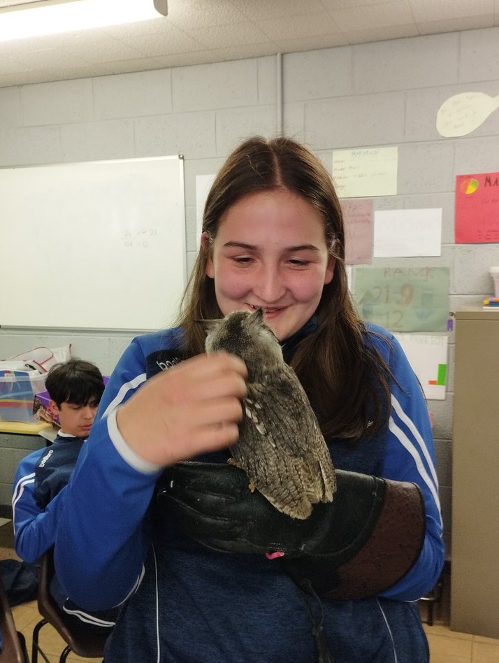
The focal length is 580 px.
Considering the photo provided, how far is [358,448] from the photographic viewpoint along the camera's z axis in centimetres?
91

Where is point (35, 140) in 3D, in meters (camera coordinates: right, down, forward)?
(-1.54, -1.37, 4.23)

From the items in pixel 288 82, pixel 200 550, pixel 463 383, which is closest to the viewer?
pixel 200 550

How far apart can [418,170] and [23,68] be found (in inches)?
101

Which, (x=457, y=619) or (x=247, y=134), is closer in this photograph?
(x=457, y=619)

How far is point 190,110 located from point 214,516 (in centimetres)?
355

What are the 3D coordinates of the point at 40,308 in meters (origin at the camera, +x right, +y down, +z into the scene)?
(-1.56, -0.17, 4.32)

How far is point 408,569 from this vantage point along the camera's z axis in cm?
80

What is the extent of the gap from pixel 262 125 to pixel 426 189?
3.59 feet

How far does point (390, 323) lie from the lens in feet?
11.9

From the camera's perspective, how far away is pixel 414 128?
3493 mm

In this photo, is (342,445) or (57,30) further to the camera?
(57,30)

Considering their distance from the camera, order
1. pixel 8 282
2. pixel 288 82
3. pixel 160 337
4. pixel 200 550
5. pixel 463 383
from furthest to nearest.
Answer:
pixel 8 282 > pixel 288 82 > pixel 463 383 > pixel 160 337 > pixel 200 550

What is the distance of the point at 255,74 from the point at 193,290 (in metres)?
2.99

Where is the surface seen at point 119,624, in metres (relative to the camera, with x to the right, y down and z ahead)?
(-0.20, 0.44, 0.85)

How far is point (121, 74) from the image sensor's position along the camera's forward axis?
397 cm

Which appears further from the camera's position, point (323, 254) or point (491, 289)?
point (491, 289)

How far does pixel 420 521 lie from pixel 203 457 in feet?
1.11

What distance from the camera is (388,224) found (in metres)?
3.59

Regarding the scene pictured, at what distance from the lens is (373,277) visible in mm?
3648

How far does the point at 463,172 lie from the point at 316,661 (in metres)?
3.20

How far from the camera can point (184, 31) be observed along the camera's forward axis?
10.6 ft

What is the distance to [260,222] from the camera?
3.05 ft
